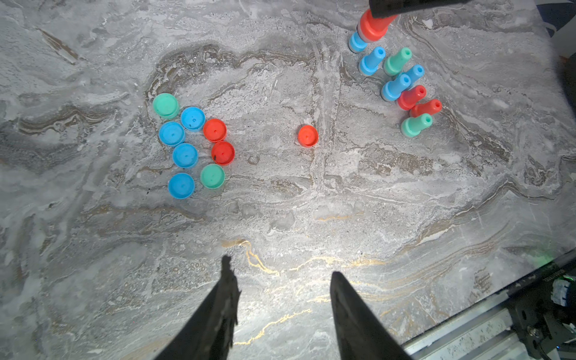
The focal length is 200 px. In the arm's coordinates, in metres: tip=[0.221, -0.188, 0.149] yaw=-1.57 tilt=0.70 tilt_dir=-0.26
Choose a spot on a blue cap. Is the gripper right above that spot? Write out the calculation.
Blue cap: pixel (181, 184)
Where the gripper would land: (257, 243)
Offset right in the picture ≈ -0.084 m
Offset up in the picture ≈ 0.059 m
Picture right, in the arm's axes = (cos(yaw), sin(yaw)) = (cos(-1.57), sin(-1.57)) = (0.001, -1.000)
Picture up, in the arm's axes = (-sin(yaw), cos(yaw)) = (1.000, 0.001)
Move = offset right · picture right + offset up · picture up = -0.084 · (0.001, -1.000) + 0.059 · (1.000, 0.001) = (0.059, 0.084) m
Target = tip + move = (0.221, -0.188) + (0.059, 0.084) = (0.280, -0.104) m
Length of the move = √(0.059² + 0.084²) = 0.103 m
Lined up (within 0.02 m)? 0.103 ≥ 0.02, so no
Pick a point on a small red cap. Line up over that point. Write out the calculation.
Small red cap: pixel (223, 149)
Where the gripper would land: (257, 243)
Offset right in the picture ≈ -0.042 m
Offset up in the picture ≈ 0.099 m
Picture right, in the arm's axes = (cos(yaw), sin(yaw)) = (cos(-1.57), sin(-1.57)) = (0.001, -1.000)
Picture up, in the arm's axes = (-sin(yaw), cos(yaw)) = (1.000, 0.001)
Move = offset right · picture right + offset up · picture up = -0.042 · (0.001, -1.000) + 0.099 · (1.000, 0.001) = (0.099, 0.042) m
Target = tip + move = (0.221, -0.188) + (0.099, 0.042) = (0.320, -0.146) m
Length of the move = √(0.099² + 0.042²) = 0.108 m
Lined up before the move (within 0.02 m)? 0.108 ≥ 0.02, so no
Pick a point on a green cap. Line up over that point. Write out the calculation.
Green cap: pixel (165, 104)
Where the gripper would land: (257, 243)
Offset right in the picture ≈ -0.108 m
Offset up in the picture ≈ 0.144 m
Picture right, in the arm's axes = (cos(yaw), sin(yaw)) = (cos(-1.57), sin(-1.57)) = (0.001, -1.000)
Picture up, in the arm's axes = (-sin(yaw), cos(yaw)) = (1.000, 0.001)
Move = offset right · picture right + offset up · picture up = -0.108 · (0.001, -1.000) + 0.144 · (1.000, 0.001) = (0.144, 0.108) m
Target = tip + move = (0.221, -0.188) + (0.144, 0.108) = (0.365, -0.080) m
Length of the move = √(0.144² + 0.108²) = 0.180 m
Lined up before the move (within 0.02 m)? 0.180 ≥ 0.02, so no
